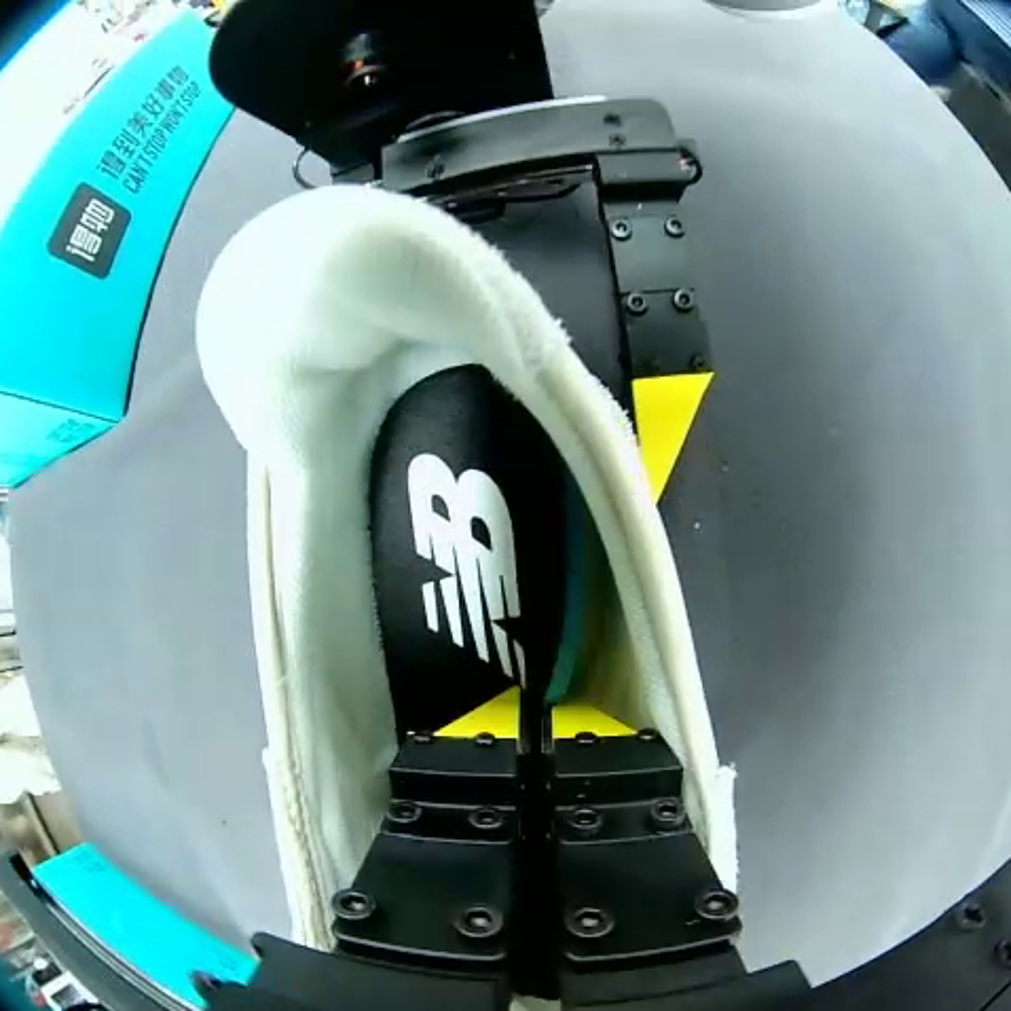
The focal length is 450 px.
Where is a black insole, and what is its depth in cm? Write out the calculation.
Pixel: (468, 474)
Edges: (373, 552), (563, 547)
Size in the image = √((563 − 373)² + (552 − 547)²) = 190 px
Physical size ≈ 4.7 cm
Depth = focal length × physical size ÷ size in the image = 450 × 4.7 ÷ 190 = 11.1 cm
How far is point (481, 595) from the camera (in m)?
0.109
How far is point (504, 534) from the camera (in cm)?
10.8
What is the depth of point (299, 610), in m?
0.077
